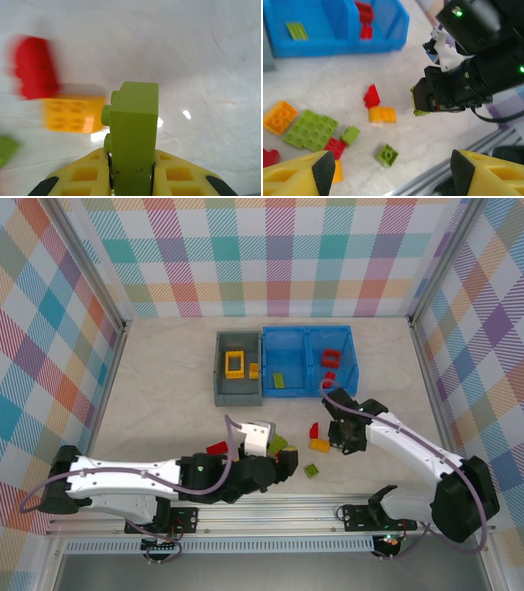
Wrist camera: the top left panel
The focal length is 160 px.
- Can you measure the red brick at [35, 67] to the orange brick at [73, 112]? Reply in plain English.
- I'd say 4.7 cm.
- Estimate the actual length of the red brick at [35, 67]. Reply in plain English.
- Around 4.6 cm, longest side.
